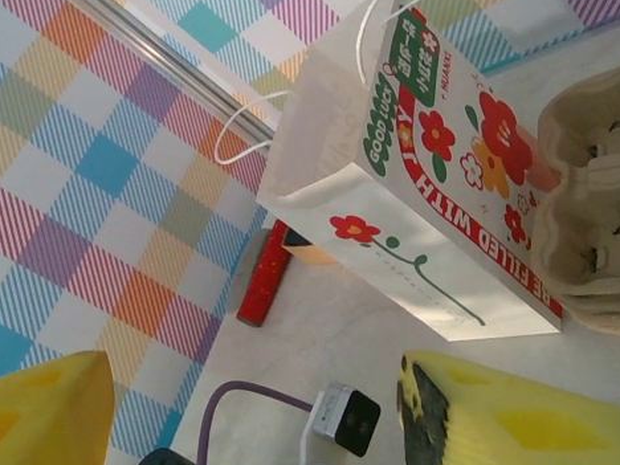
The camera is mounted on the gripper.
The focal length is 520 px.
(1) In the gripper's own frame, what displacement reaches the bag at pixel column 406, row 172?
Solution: 113 millimeters right / 88 millimeters down / 272 millimeters forward
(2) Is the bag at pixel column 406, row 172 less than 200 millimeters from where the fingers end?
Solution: No
